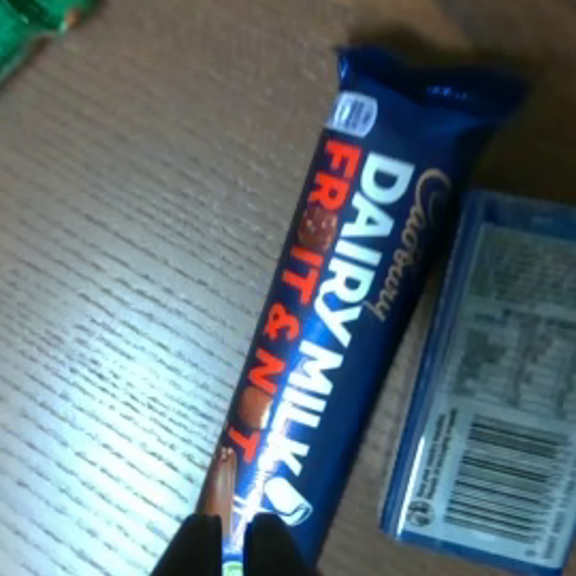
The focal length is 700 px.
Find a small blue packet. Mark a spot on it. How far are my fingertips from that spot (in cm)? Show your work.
Where the fingertips would meet: at (219, 549), depth ≈ 9.5 cm
Small blue packet: at (555, 267), depth ≈ 13.2 cm
Ahead = object depth − fingertip depth = 13.2 − 9.5 = 3.7 cm
Right of the fingertips ≈ 6.4 cm
Down from the fingertips ≈ -4.1 cm
Distance = √(ahead² + right² + down²) = √(3.7² + 6.4² + (-4.1)²) = 8.5 cm
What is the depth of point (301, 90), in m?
0.156
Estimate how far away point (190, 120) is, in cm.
16.3
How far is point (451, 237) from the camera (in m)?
0.149
